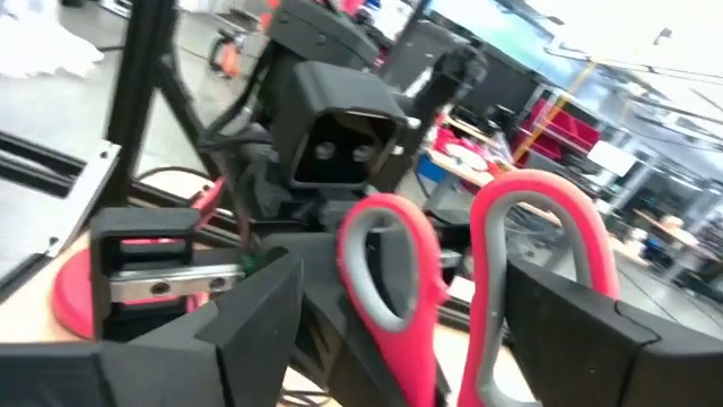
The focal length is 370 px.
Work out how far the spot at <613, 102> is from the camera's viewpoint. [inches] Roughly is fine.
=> 159 in
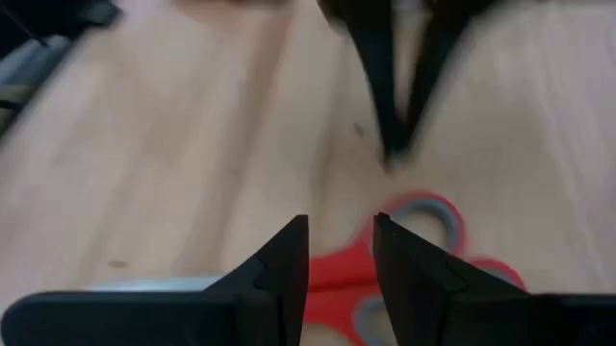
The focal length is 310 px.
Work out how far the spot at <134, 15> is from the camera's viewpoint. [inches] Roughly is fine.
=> 11 in
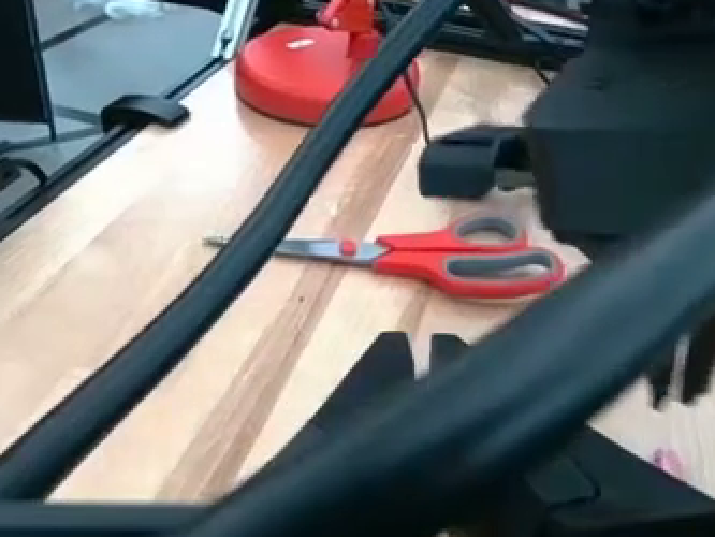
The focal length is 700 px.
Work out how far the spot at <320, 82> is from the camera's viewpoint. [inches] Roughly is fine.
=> 20 in
